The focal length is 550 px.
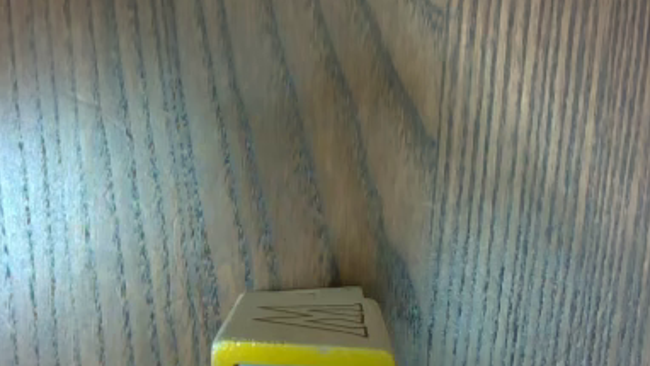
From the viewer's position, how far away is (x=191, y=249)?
14.7 cm

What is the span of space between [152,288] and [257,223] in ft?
0.111

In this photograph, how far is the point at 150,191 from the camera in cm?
14.6

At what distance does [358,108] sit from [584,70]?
5.9cm

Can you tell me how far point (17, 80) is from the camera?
0.144m

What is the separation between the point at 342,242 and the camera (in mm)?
147

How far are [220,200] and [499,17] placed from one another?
0.282ft

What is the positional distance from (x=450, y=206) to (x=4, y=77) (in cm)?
12.3

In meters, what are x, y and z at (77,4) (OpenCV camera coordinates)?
(-0.065, -0.047, 0.143)

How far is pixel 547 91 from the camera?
144mm

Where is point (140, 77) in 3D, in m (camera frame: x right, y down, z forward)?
(-0.048, -0.028, 0.144)

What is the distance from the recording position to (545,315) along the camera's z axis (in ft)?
0.485

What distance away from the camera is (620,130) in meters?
0.145

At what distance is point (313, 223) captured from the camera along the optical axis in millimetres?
146

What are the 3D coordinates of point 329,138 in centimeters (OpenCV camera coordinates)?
(0.1, -1.1, 14.5)

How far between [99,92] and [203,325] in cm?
6.8

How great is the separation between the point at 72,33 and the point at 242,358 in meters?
0.104

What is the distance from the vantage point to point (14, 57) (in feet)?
0.471
